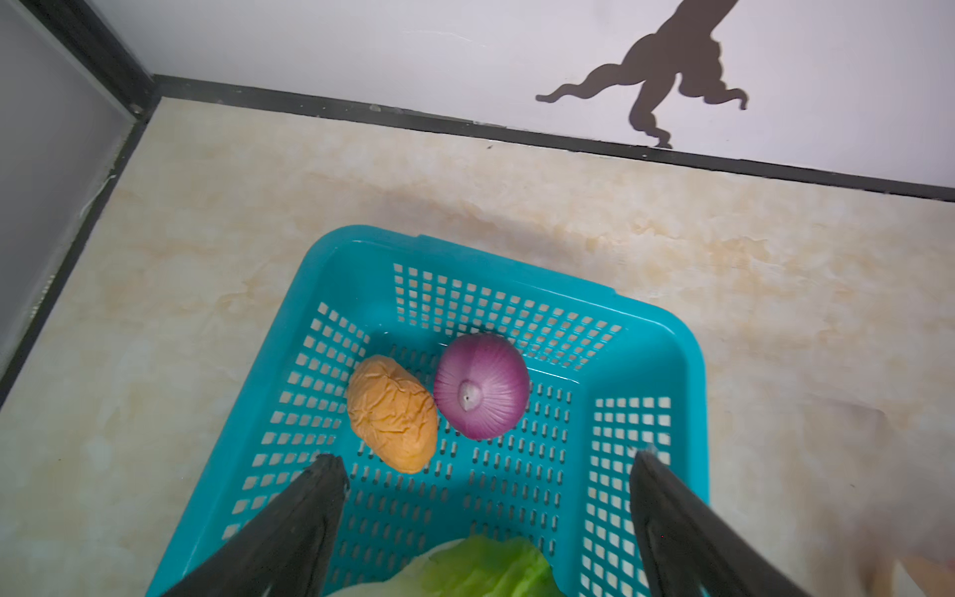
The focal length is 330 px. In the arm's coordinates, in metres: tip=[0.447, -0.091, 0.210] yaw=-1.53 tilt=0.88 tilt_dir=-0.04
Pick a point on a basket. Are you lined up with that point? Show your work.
Basket: at (386, 293)
Spot straight below the gripper: (454, 453)
Offset right in the picture ≈ -0.058 m
Offset up in the picture ≈ 0.106 m
Picture right, in the arm's axes = (cos(yaw), sin(yaw)) = (cos(-1.53), sin(-1.53)) = (0.041, -0.999)
Picture up, in the arm's axes = (-sin(yaw), cos(yaw)) = (0.999, 0.041)
Move = offset right · picture right + offset up · picture up = -0.058 · (0.041, -0.999) + 0.106 · (0.999, 0.041) = (0.104, 0.062) m
New position = tip + move = (0.447, -0.091) + (0.104, 0.062) = (0.551, -0.029) m
Distance to move = √(0.104² + 0.062²) = 0.121 m
Lined up (within 0.02 m)? 0.121 ≥ 0.02, so no
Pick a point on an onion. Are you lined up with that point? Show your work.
Onion: at (482, 380)
Spot straight below the gripper: (454, 453)
Offset right in the picture ≈ 0.016 m
Offset up in the picture ≈ 0.045 m
Picture right, in the arm's axes = (cos(yaw), sin(yaw)) = (cos(-1.53), sin(-1.53)) = (0.041, -0.999)
Picture up, in the arm's axes = (-sin(yaw), cos(yaw)) = (0.999, 0.041)
Move = offset right · picture right + offset up · picture up = 0.016 · (0.041, -0.999) + 0.045 · (0.999, 0.041) = (0.046, -0.014) m
New position = tip + move = (0.447, -0.091) + (0.046, -0.014) = (0.493, -0.105) m
Distance to move = √(0.046² + (-0.014)²) = 0.048 m
Lined up (within 0.02 m)? 0.048 ≥ 0.02, so no
